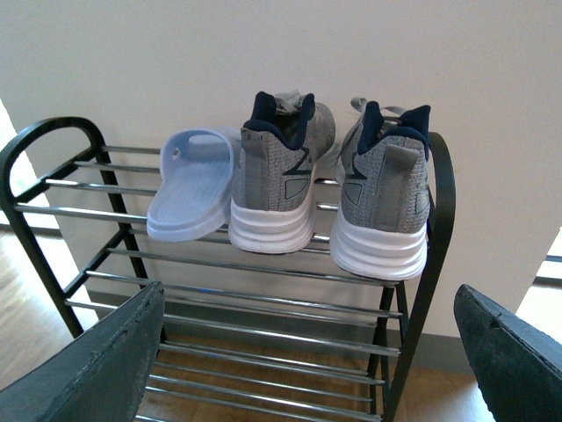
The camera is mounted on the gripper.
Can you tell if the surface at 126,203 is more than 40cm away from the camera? Yes
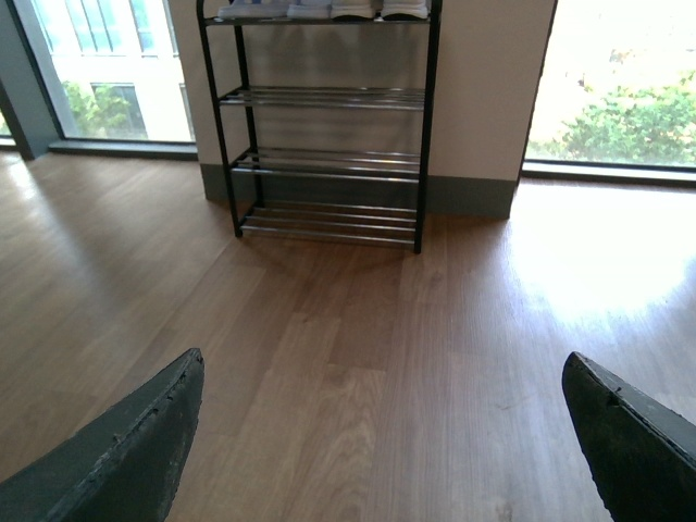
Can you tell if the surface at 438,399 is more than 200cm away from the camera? No
